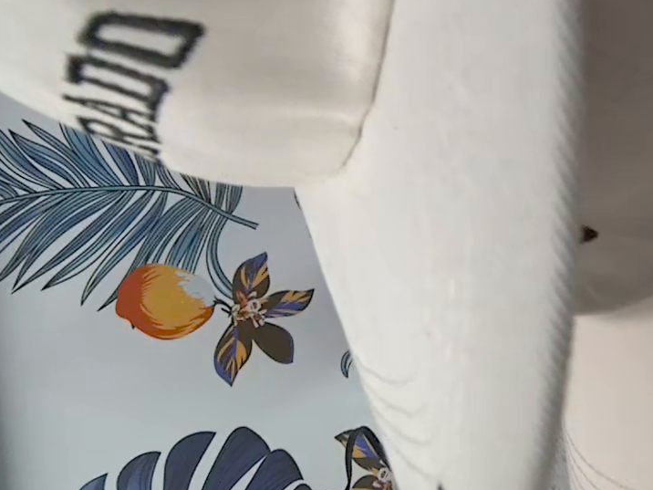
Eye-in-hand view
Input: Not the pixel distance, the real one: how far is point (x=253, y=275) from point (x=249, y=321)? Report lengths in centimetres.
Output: 4.5
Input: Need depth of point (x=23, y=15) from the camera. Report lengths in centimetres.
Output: 9.9
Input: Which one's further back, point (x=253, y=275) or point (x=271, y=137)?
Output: point (x=253, y=275)
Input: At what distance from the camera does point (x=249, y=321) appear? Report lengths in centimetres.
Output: 68.1
